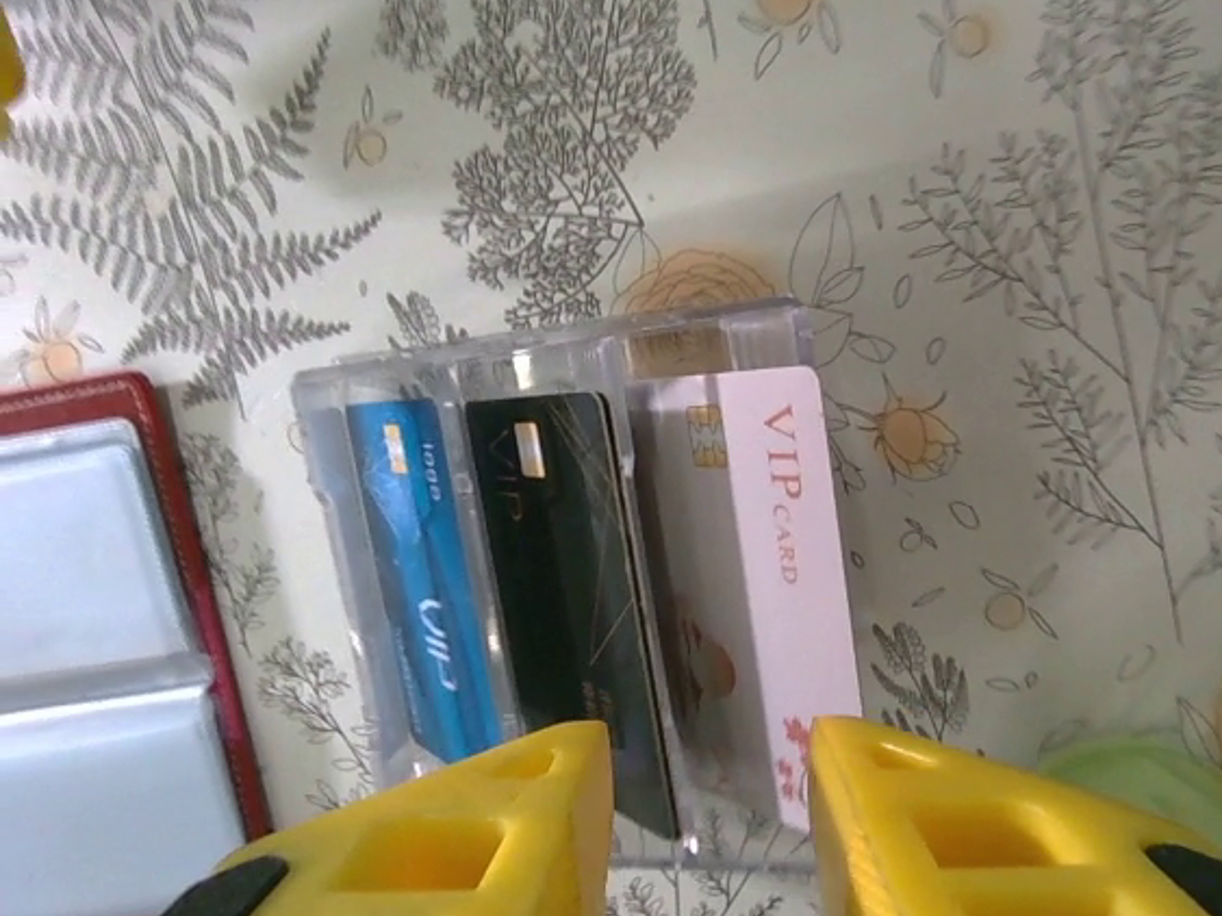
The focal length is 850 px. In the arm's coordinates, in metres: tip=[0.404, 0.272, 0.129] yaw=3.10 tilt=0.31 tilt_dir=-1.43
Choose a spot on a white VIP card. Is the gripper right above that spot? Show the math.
White VIP card: pixel (734, 474)
Where the gripper would land: (726, 589)
Offset right in the picture: about 0.001 m
Offset up in the picture: about 0.021 m
Picture right, in the arm's axes = (cos(yaw), sin(yaw)) = (cos(3.10), sin(3.10)) = (-0.999, 0.042)
Picture up, in the arm's axes = (-sin(yaw), cos(yaw)) = (-0.042, -0.999)
Move = offset right * picture right + offset up * picture up = 0.001 * (-0.999, 0.042) + 0.021 * (-0.042, -0.999) = (-0.002, -0.021) m
Target = tip + move = (0.404, 0.272) + (-0.002, -0.021) = (0.402, 0.251) m
Distance to move = sqrt((-0.002)^2 + (-0.021)^2) = 0.021 m
Lined up (within 0.02 m)? 0.021 >= 0.02, so no
